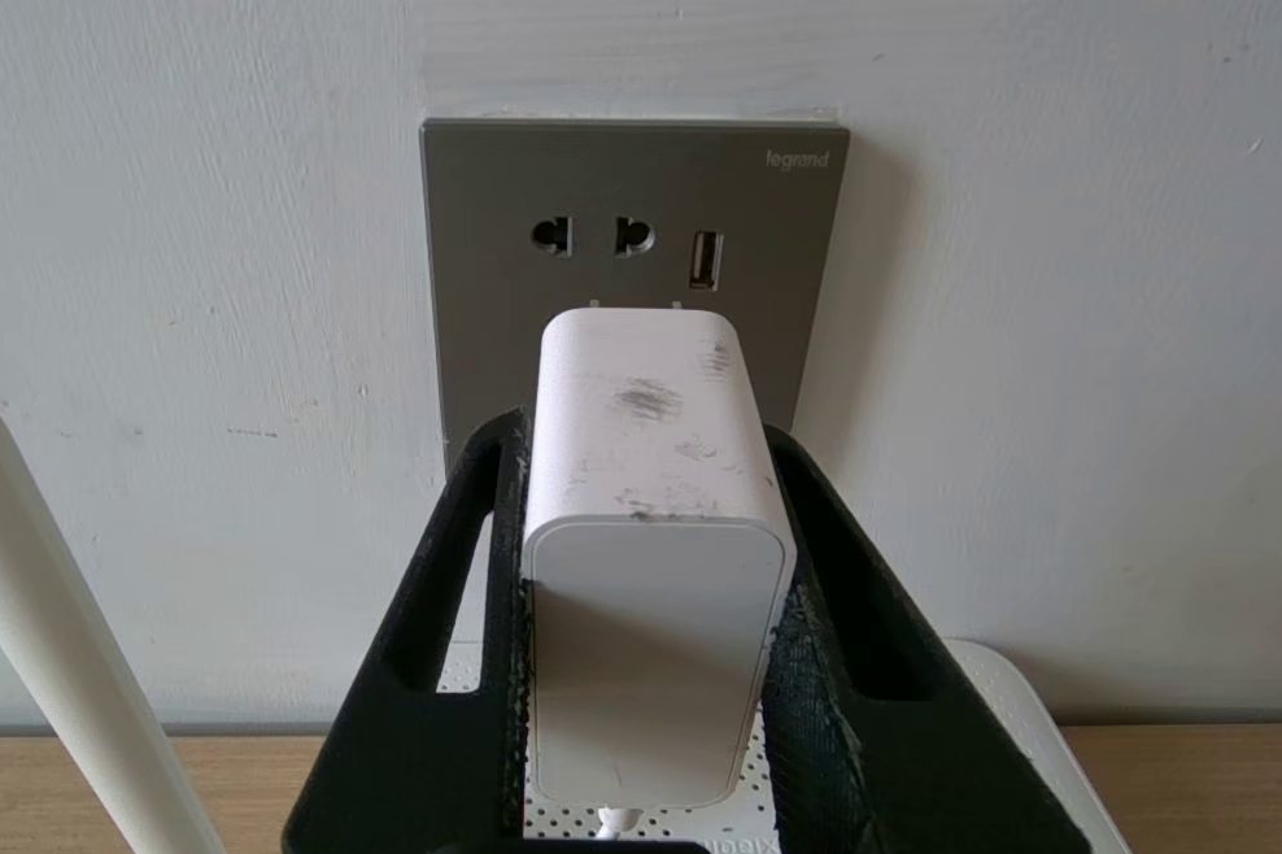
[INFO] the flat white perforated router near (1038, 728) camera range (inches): 9
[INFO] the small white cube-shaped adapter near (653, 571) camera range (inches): 4
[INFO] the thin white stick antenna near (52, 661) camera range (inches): 5
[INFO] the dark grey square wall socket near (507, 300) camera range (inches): 7
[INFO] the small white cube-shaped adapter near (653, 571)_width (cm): 3
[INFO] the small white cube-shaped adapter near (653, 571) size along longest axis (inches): 3
